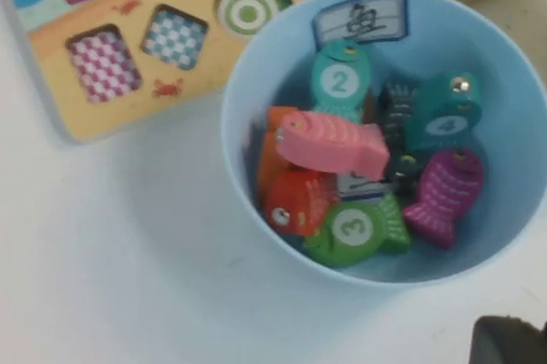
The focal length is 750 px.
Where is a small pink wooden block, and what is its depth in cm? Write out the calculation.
Location: (321, 142)
Edges: (277, 132), (388, 157)
Span in the image = sqrt((388 - 277)**2 + (157 - 132)**2) = 114 px
Physical span ~ 4.3 cm
Depth = focal length * physical span / span in the image = 750 * 4.3 / 114 = 28.3 cm
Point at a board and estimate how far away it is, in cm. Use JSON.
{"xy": [139, 5], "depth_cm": 31.9}
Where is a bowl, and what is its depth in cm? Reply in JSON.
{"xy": [448, 38], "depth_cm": 29.2}
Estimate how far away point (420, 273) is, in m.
0.293
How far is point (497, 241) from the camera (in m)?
0.267
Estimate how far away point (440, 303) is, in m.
0.299
